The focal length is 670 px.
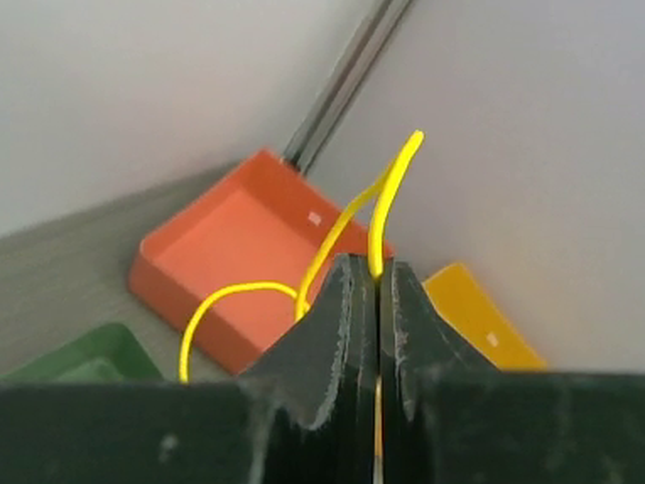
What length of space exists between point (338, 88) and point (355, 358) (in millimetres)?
700

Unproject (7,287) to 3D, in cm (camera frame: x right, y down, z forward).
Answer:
(-26.2, 3.7, 58.5)

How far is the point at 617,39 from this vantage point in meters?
0.55

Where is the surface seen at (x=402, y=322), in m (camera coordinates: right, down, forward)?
(0.012, 0.012, 0.098)

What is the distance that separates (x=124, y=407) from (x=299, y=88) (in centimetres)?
72.3

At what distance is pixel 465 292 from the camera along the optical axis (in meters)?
0.74

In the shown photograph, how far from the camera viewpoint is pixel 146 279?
23.76 inches

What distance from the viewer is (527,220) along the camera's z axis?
0.67 meters

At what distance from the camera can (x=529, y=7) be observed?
59.5 cm

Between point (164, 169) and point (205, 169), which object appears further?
point (205, 169)

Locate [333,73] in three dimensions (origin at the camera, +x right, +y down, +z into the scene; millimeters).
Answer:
(13, -193, 749)

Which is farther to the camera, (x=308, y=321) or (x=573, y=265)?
(x=573, y=265)

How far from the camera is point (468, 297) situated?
0.74 metres

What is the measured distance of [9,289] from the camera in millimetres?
585

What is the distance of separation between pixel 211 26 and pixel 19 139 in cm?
17.3

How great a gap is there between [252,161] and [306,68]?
0.12 metres

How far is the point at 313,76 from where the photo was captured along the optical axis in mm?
732

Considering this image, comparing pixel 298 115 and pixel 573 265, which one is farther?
pixel 298 115

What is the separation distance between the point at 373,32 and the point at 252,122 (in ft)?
0.54

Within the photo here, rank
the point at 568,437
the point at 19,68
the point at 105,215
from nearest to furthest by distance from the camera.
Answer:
1. the point at 568,437
2. the point at 19,68
3. the point at 105,215

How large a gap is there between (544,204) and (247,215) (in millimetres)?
319

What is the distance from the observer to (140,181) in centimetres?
68.3

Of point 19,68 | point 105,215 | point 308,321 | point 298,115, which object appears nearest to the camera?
point 308,321
